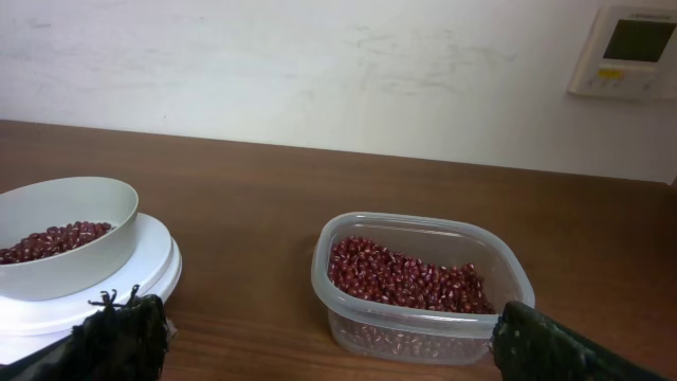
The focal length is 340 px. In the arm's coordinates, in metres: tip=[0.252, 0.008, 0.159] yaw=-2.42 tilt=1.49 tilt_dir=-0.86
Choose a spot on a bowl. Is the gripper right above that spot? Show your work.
Bowl: pixel (55, 202)
Going straight down, the gripper lands: below the picture
Offset right in the picture ≈ -0.248 m
Offset up in the picture ≈ 0.196 m
Picture right, in the arm's axes = (cos(yaw), sin(yaw)) = (cos(-2.42), sin(-2.42)) = (-0.751, -0.661)
Picture up, in the arm's axes = (-sin(yaw), cos(yaw)) = (0.661, -0.751)
Move = offset right × picture right + offset up × picture up = -0.248 × (-0.751, -0.661) + 0.196 × (0.661, -0.751) = (0.316, 0.017) m
Goal = tip + move = (0.252, 0.008) + (0.316, 0.017) = (0.568, 0.025) m
Distance to move = √(0.316² + 0.017²) = 0.316 m
Lined up (within 0.02 m)? 0.316 ≥ 0.02, so no
